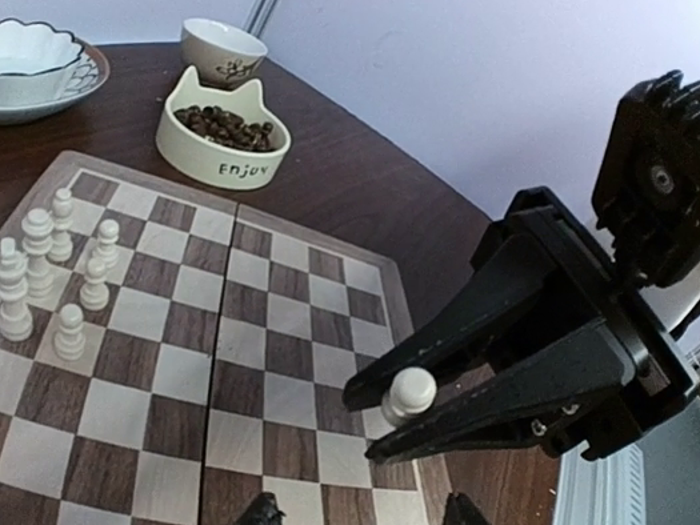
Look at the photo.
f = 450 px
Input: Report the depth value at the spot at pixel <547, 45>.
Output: 58.0cm.
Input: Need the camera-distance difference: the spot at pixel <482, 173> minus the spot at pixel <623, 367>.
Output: 58.4cm.
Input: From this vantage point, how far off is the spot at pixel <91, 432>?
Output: 16.3cm.
